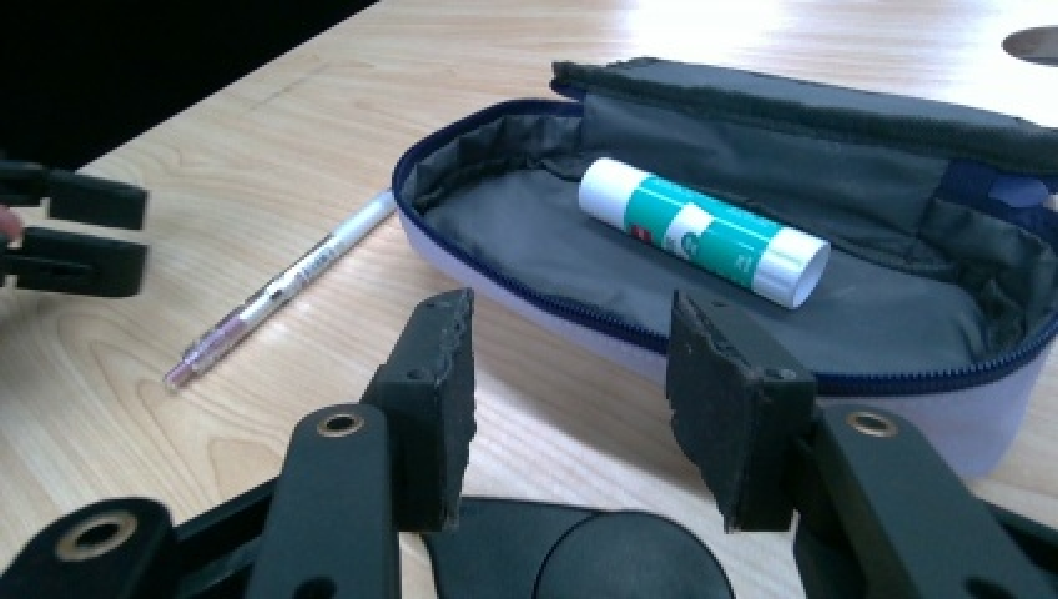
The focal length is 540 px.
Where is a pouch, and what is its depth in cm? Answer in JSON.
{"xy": [912, 178], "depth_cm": 18.1}
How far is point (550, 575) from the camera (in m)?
0.13
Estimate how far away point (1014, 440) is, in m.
0.15
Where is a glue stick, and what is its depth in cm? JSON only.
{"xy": [747, 248], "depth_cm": 18.6}
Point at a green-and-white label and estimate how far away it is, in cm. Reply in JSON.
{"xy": [717, 235], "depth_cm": 19.2}
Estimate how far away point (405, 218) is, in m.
0.20
